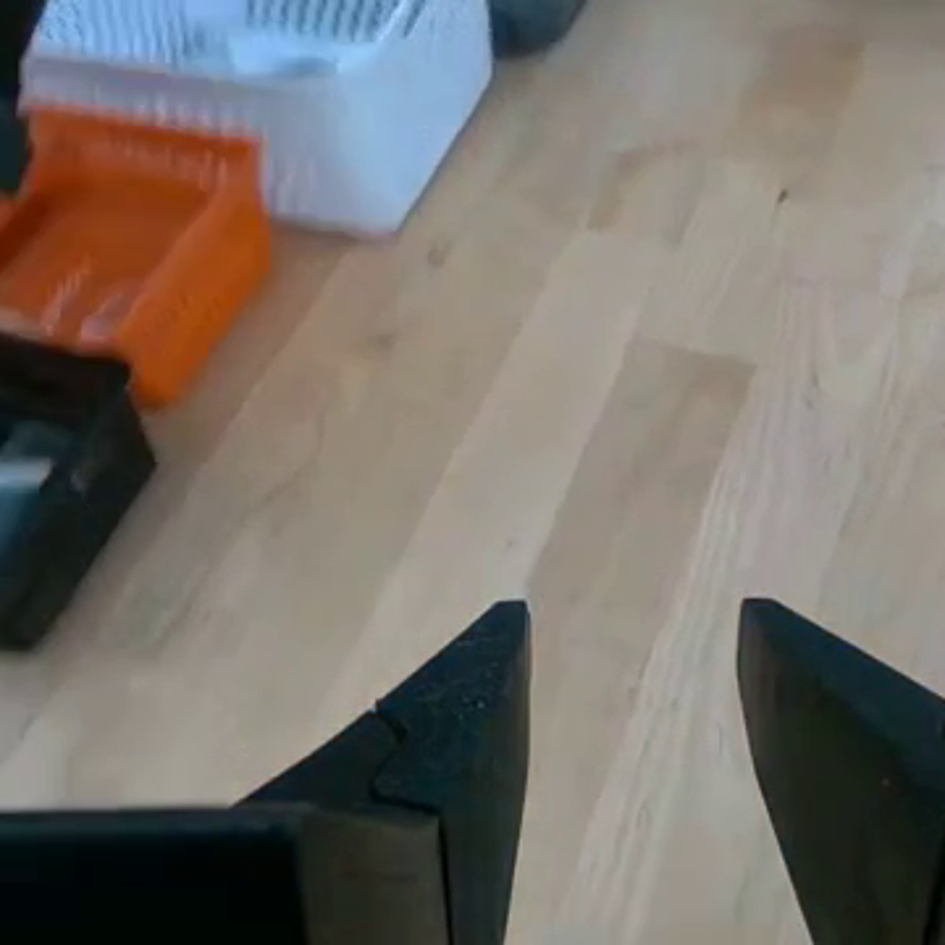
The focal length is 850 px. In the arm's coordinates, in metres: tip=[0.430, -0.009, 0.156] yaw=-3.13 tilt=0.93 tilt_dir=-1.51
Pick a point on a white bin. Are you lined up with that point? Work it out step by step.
White bin: at (347, 80)
Spot straight below the gripper: (629, 850)
Offset right in the picture ≈ -0.090 m
Offset up in the picture ≈ 0.248 m
Picture right, in the arm's axes = (cos(yaw), sin(yaw)) = (cos(-3.13), sin(-3.13)) = (-1.000, -0.012)
Picture up, in the arm's axes = (-sin(yaw), cos(yaw)) = (0.012, -1.000)
Move = offset right * picture right + offset up * picture up = -0.090 * (-1.000, -0.012) + 0.248 * (0.012, -1.000) = (0.093, -0.247) m
New position = tip + move = (0.430, -0.009) + (0.093, -0.247) = (0.523, -0.256) m
Distance to move = sqrt(0.093^2 + (-0.247)^2) = 0.264 m
Lined up (within 0.02 m)? 0.264 >= 0.02, so no
